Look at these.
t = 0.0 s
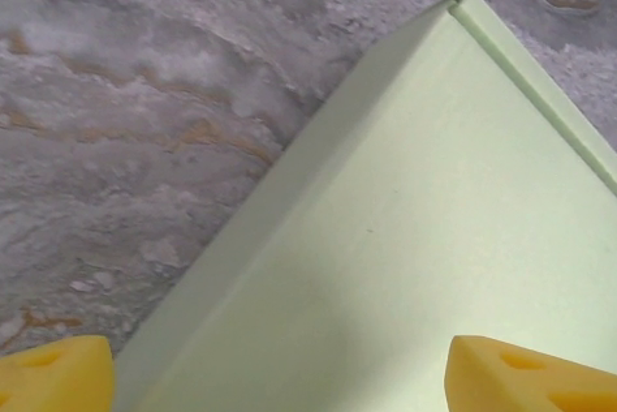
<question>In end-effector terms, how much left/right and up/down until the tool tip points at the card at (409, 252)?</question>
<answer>Right 1.1 inches, then up 0.3 inches.</answer>
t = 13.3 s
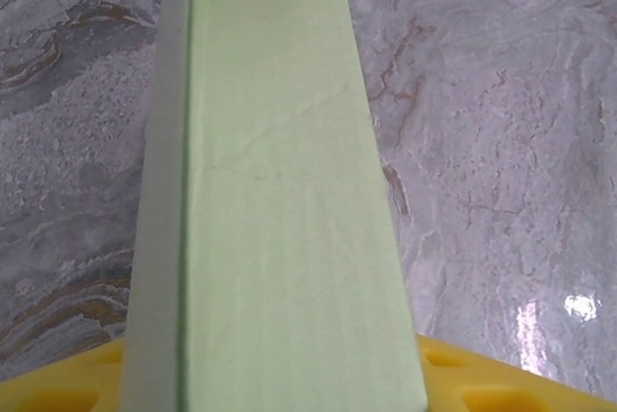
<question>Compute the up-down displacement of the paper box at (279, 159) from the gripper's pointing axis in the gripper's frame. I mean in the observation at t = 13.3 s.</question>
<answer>Up 1.6 inches.</answer>
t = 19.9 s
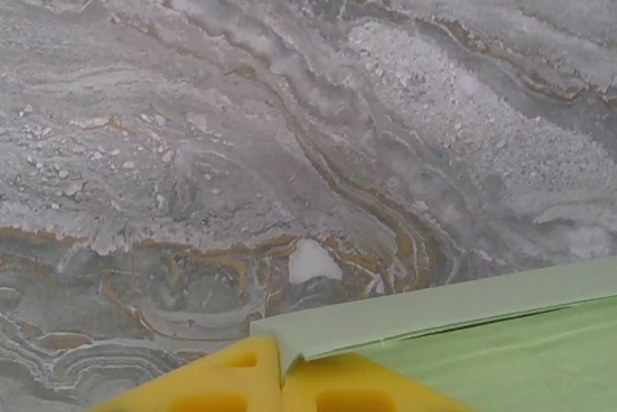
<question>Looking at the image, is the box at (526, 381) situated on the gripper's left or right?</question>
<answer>Right.</answer>
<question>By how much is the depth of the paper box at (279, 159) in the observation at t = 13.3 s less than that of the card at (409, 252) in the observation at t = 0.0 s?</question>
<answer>1.3 inches.</answer>
